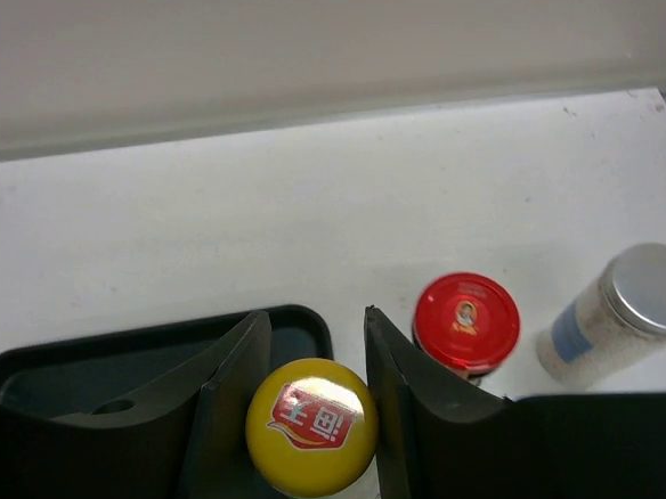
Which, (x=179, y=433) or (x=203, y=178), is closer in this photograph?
(x=179, y=433)

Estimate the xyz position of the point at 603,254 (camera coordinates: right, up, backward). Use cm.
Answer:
(26.6, -0.5, -43.8)

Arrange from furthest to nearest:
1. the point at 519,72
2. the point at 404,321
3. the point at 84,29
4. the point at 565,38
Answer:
the point at 519,72 > the point at 565,38 > the point at 84,29 > the point at 404,321

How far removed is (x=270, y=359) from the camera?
41.7 centimetres

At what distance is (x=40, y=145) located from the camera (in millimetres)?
589

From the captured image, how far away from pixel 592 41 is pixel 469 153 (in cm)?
18.2

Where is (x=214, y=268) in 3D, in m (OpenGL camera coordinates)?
(-0.124, -0.020, -0.470)

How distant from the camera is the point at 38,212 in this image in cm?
53.1

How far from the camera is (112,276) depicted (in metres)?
0.478

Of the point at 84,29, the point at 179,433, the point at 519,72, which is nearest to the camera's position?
the point at 179,433

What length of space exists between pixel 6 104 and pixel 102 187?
158 mm

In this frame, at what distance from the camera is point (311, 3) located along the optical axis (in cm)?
44.5

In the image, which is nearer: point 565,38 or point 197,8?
point 197,8

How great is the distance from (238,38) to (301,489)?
0.478m

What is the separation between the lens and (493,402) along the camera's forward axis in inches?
2.84

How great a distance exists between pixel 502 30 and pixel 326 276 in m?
0.324

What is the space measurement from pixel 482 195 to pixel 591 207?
11.0 cm

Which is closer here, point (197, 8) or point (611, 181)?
point (197, 8)

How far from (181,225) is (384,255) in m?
0.228

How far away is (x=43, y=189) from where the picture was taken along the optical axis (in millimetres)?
547

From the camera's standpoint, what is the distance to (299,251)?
471 mm

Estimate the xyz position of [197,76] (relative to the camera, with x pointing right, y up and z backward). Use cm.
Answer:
(-15.6, 19.9, -52.0)

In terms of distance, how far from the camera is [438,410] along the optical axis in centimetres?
6.6
